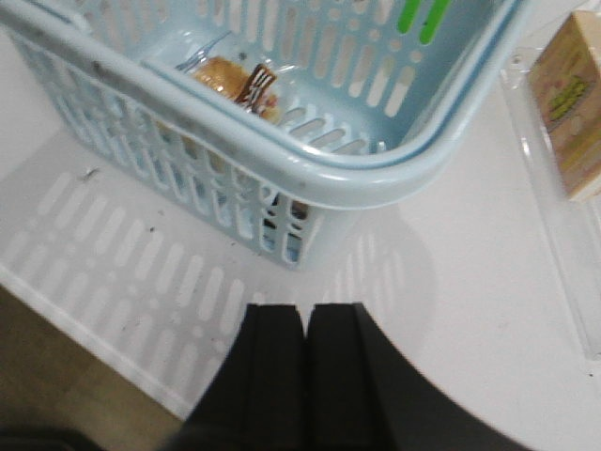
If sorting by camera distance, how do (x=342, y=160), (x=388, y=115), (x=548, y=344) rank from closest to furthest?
(x=342, y=160) < (x=548, y=344) < (x=388, y=115)

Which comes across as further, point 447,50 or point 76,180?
point 76,180

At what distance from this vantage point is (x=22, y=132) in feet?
1.320

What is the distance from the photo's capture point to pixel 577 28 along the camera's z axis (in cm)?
41.5

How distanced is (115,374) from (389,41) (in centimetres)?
31.8

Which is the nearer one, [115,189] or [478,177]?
[115,189]

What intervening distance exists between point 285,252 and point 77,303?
0.155m

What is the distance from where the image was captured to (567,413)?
1.101 ft

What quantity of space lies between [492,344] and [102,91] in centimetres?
32.4

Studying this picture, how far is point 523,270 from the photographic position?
1.278 feet

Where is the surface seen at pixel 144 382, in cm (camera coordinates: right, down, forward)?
(-10.5, 11.5, 31.8)

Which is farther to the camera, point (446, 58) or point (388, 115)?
point (388, 115)

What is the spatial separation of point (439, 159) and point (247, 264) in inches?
8.02

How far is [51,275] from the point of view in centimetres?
34.6

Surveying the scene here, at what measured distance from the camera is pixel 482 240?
1.312ft

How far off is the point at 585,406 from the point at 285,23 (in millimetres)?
383

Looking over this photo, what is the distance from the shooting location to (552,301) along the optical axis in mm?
379

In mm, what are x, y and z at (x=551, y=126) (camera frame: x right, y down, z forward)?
(243, -84, 445)

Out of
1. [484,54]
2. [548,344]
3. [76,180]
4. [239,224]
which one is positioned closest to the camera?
[484,54]

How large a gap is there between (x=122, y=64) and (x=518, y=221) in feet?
1.153

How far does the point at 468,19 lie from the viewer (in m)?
0.314

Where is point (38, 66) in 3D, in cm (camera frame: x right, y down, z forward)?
(-16.4, -9.4, 29.6)

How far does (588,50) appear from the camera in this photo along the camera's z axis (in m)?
0.399
